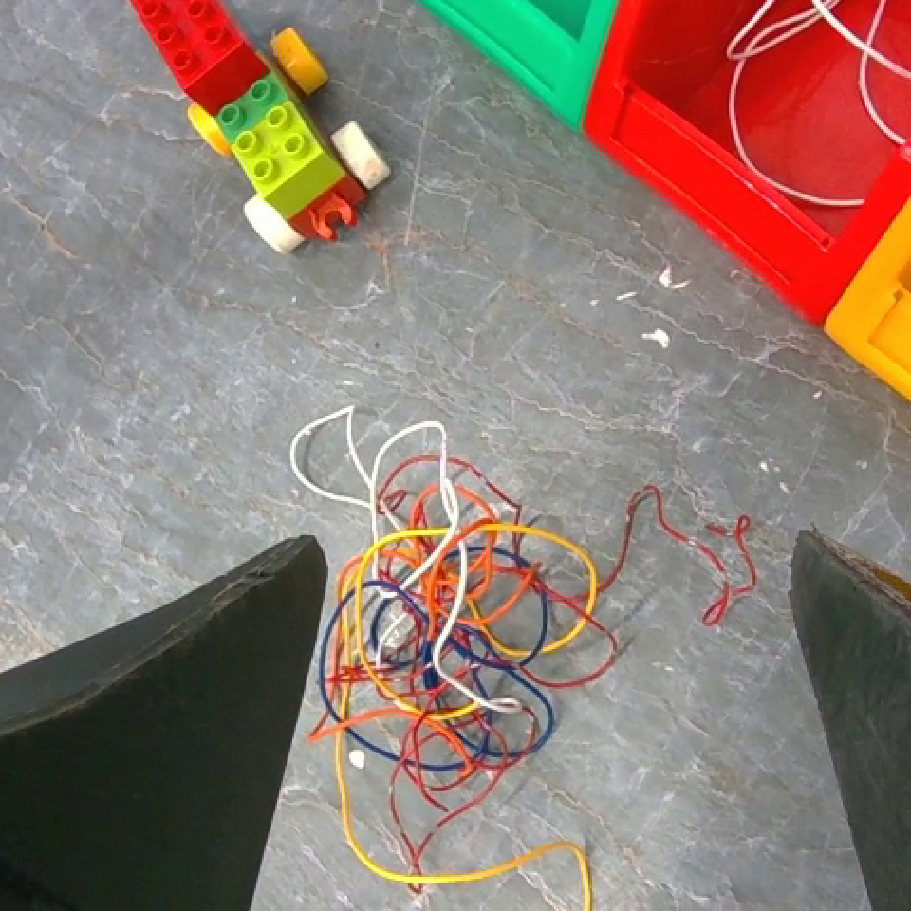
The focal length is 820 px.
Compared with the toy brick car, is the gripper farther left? no
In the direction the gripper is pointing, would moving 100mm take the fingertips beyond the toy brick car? no
